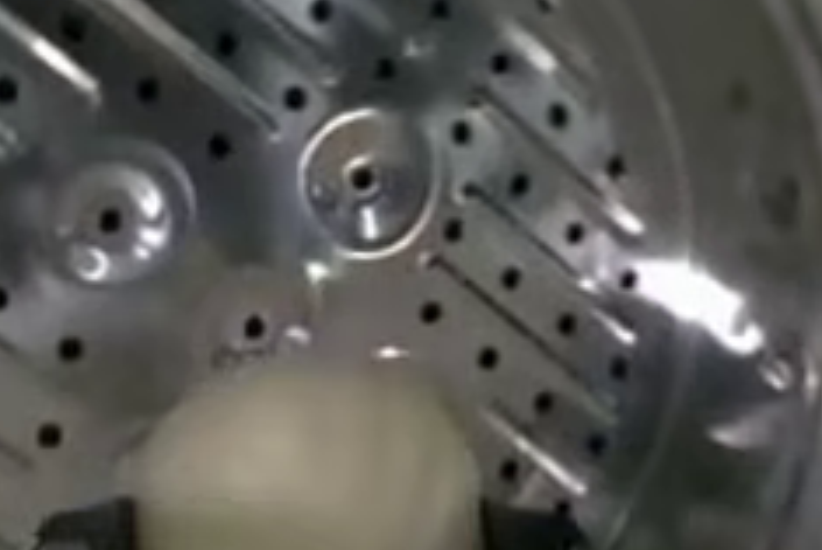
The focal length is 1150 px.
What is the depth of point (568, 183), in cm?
33.7
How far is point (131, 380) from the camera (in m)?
0.310
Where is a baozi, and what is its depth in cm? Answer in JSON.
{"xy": [302, 502], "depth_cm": 21.8}
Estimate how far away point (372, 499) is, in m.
0.218
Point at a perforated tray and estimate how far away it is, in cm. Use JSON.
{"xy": [176, 204], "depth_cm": 30.3}
